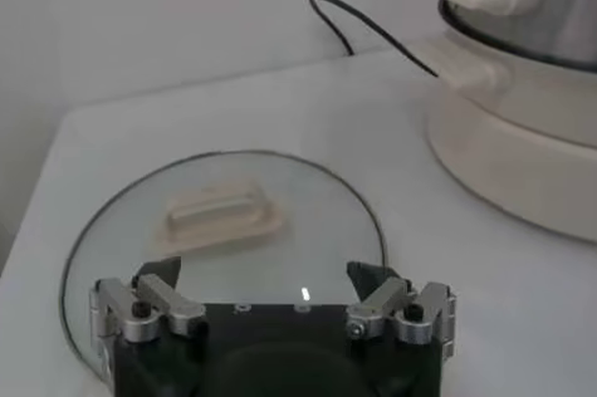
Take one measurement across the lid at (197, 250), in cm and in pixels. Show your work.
Actual size ≈ 28.1 cm
Opposite edges: (60, 288), (365, 204)
Size in the image = √((365 - 60)² + (288 - 204)²) = 316 px
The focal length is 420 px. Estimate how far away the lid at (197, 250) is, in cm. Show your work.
Distance from the camera = focal length × actual size / size in the image = 420 × 28.1 / 316 = 37.3 cm
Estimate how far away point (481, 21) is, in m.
0.316
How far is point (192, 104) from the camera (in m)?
0.587
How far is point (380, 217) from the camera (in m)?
0.378
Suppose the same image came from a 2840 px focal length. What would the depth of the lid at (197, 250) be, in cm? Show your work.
Distance from the camera = focal length × actual size / size in the image = 2840 × 28.1 / 316 = 252.5 cm
